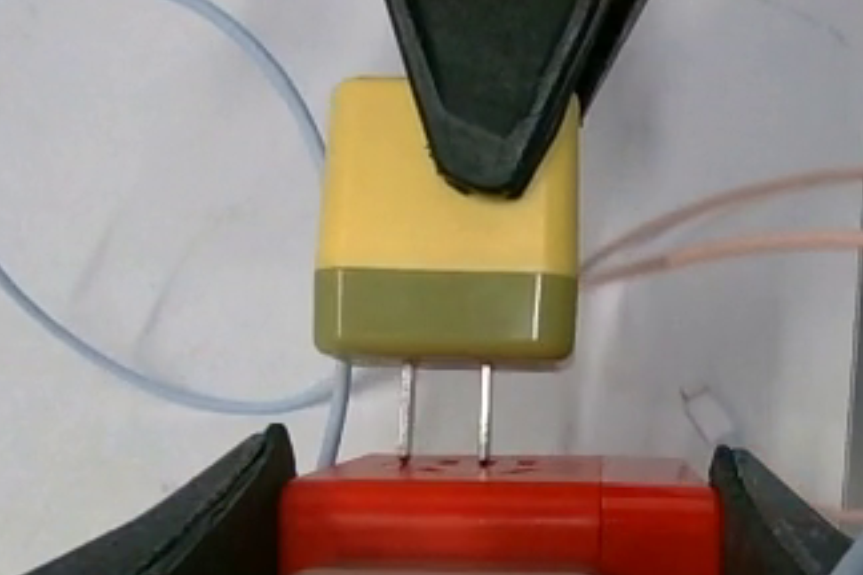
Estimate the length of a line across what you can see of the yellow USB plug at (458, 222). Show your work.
True size ~ 4.0 cm
Opposite edges: (320, 218), (575, 226)
Size in the image = sqrt((575 - 320)**2 + (226 - 218)**2) = 255 px
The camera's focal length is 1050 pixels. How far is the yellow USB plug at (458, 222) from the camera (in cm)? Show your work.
Depth = focal length * true size / size in the image = 1050 * 4.0 / 255 = 16.5 cm
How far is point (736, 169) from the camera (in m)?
0.32
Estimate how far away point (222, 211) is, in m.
0.35
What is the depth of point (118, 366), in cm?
31.8
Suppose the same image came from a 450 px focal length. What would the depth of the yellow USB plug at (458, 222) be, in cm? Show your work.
Depth = focal length * true size / size in the image = 450 * 4.0 / 255 = 7.1 cm
